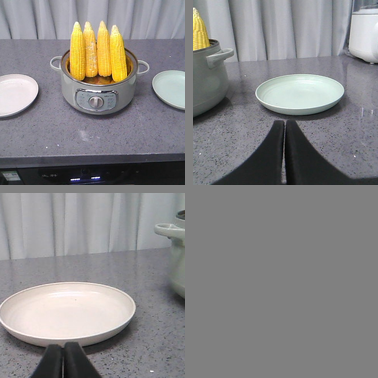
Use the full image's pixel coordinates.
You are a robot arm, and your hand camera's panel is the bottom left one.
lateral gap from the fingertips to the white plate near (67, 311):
Right by 0.014 metres
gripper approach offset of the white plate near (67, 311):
0.300 metres
